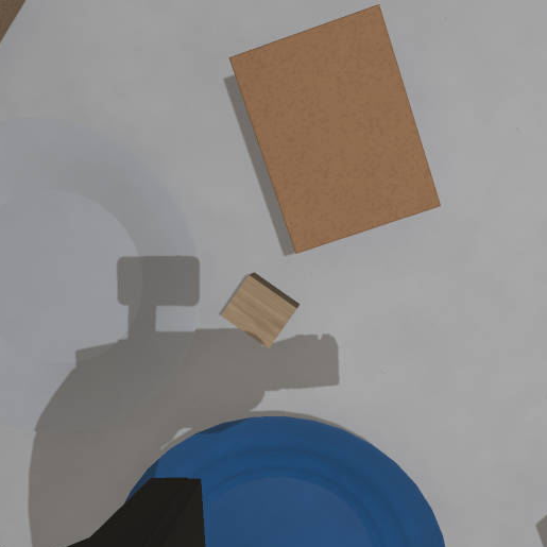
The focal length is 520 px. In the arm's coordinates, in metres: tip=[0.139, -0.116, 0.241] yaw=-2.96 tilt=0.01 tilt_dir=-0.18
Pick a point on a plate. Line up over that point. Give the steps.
Plate: pixel (304, 500)
Spot straight below the gripper: (373, 300)
Gap right in the picture ~ -0.053 m
Gap up in the picture ~ -0.143 m
Picture right, in the arm's axes = (cos(yaw), sin(yaw)) = (cos(-2.96), sin(-2.96)) = (-0.984, -0.181)
Picture up, in the arm's axes = (-sin(yaw), cos(yaw)) = (0.181, -0.984)
Move = gap right * picture right + gap up * picture up = -0.053 * (-0.984, -0.181) + (-0.143) * (0.181, -0.984) = (0.026, 0.150) m
New position = tip + move = (0.139, -0.116) + (0.026, 0.150) = (0.165, 0.034) m
Length of the move = sqrt(0.026**2 + 0.150**2) = 0.152 m
Already lined up (within 0.02 m)? 0.152 >= 0.02, so no
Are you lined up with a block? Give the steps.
Block: pixel (260, 309)
Spot straight below the gripper: (373, 300)
Gap right in the picture ~ -0.074 m
Gap up in the picture ~ -0.001 m
Picture right, in the arm's axes = (cos(yaw), sin(yaw)) = (cos(-2.96), sin(-2.96)) = (-0.984, -0.181)
Picture up, in the arm's axes = (-sin(yaw), cos(yaw)) = (0.181, -0.984)
Move = gap right * picture right + gap up * picture up = -0.074 * (-0.984, -0.181) + (-0.001) * (0.181, -0.984) = (0.073, 0.014) m
New position = tip + move = (0.139, -0.116) + (0.073, 0.014) = (0.212, -0.102) m
Length of the move = sqrt(0.073**2 + 0.014**2) = 0.074 m
Lined up (within 0.02 m)? 0.074 >= 0.02, so no
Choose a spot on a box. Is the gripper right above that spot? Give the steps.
Box: pixel (336, 130)
Spot straight below the gripper: (373, 300)
Gap right in the picture ~ -0.020 m
Gap up in the picture ~ 0.108 m
Picture right, in the arm's axes = (cos(yaw), sin(yaw)) = (cos(-2.96), sin(-2.96)) = (-0.984, -0.181)
Picture up, in the arm's axes = (-sin(yaw), cos(yaw)) = (0.181, -0.984)
Move = gap right * picture right + gap up * picture up = -0.020 * (-0.984, -0.181) + 0.108 * (0.181, -0.984) = (0.039, -0.103) m
New position = tip + move = (0.139, -0.116) + (0.039, -0.103) = (0.178, -0.219) m
Length of the move = sqrt(0.039**2 + (-0.103)**2) = 0.110 m
Lined up (within 0.02 m)? 0.110 >= 0.02, so no
